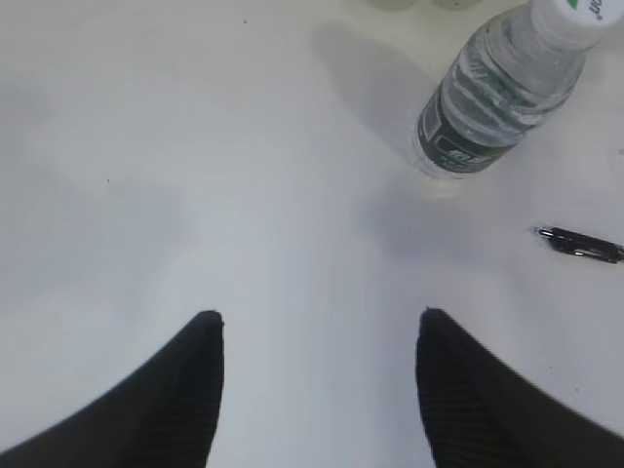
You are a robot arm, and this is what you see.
If the gripper moves 60 millimeters in the direction it points, is it still short of the cap at pixel x=575, y=24, or not? Write 1 for yes and 0 for no.

1

Could you work out how far sideways the hand needs to shift to line up with the cap at pixel x=575, y=24? Roughly is fine.

98 millimeters to the right.

L/R offset to the black pen at pixel x=568, y=243 from the tips? Roughly is fine.

177 millimeters to the right.

Fingertips: closer than 100 millimeters to the bottle at pixel x=517, y=70? Write 1 for yes and 0 for no.

0

Measured only along the gripper's pointing direction, how far away from the fingertips is the black pen at pixel x=568, y=243? Roughly is fine.

212 millimeters.

How much up-down offset separates the cap at pixel x=575, y=24 from the TCP's approach line in the tool frame? Roughly is fine.

76 millimeters up.

